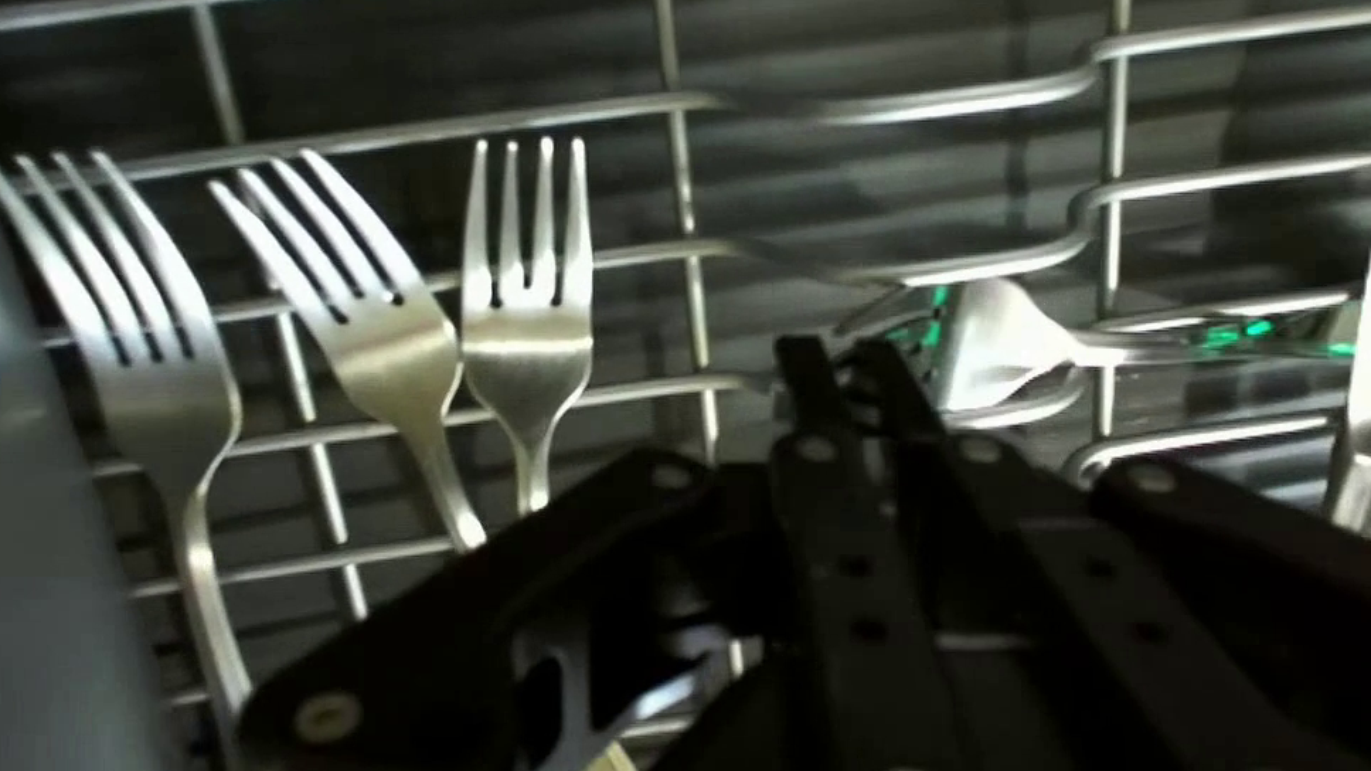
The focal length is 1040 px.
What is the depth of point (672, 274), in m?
0.23
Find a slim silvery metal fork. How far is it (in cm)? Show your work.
Location: (526, 302)
Opposite edges: (462, 325), (589, 325)
Span in the image = 589 − 462 = 127 px
Actual span ≈ 2.6 cm
Distance = focal length × actual span ÷ span in the image = 1040 × 2.6 ÷ 127 = 21.3 cm
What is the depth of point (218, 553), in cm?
23.7
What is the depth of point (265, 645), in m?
0.25
